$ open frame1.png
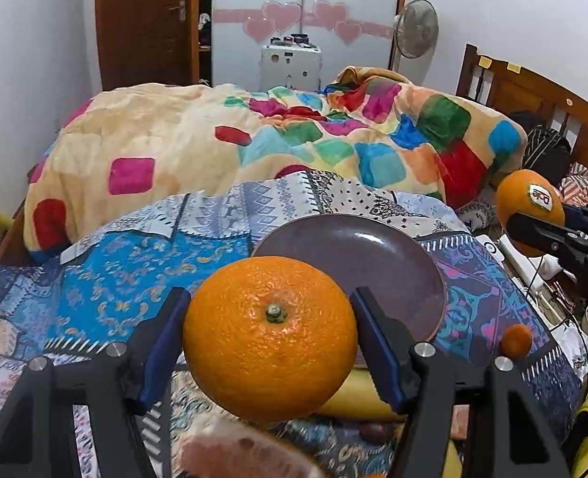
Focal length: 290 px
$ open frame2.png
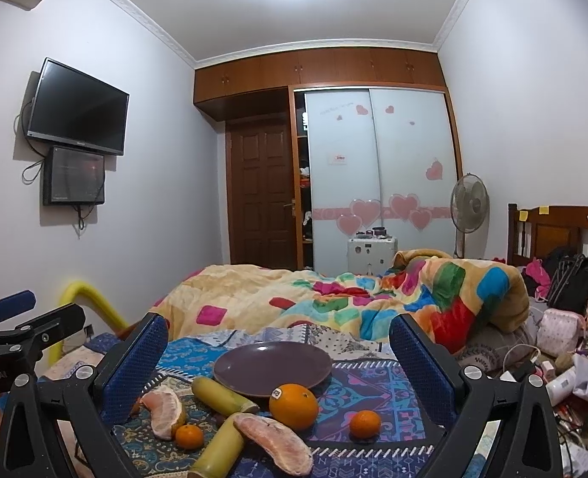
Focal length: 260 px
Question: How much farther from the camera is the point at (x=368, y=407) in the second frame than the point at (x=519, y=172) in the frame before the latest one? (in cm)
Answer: 13.9

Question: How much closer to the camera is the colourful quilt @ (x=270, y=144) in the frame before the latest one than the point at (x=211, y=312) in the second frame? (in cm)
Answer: 24.7

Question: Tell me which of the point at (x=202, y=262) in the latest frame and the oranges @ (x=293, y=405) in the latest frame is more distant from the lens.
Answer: point at (x=202, y=262) in the latest frame

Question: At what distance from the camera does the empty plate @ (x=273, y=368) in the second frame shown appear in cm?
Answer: 40.7

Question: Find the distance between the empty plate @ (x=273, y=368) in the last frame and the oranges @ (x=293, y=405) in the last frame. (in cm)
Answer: 16.4

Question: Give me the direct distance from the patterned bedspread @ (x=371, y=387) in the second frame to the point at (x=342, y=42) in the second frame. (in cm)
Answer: 271.7

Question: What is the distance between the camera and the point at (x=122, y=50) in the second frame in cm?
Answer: 119.8

